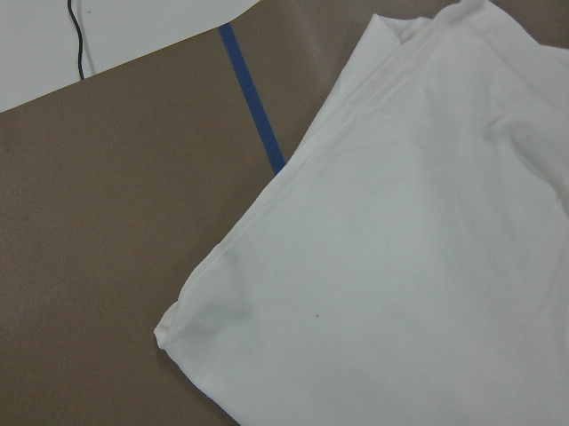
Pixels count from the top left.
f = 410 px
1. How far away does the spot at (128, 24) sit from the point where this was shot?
44.7cm.
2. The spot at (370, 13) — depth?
31.8cm.
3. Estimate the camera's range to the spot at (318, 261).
27.9cm.
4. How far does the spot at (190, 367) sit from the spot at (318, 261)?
11.0cm.
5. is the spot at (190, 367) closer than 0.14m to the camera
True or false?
False.
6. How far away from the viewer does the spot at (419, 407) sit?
25.2cm.
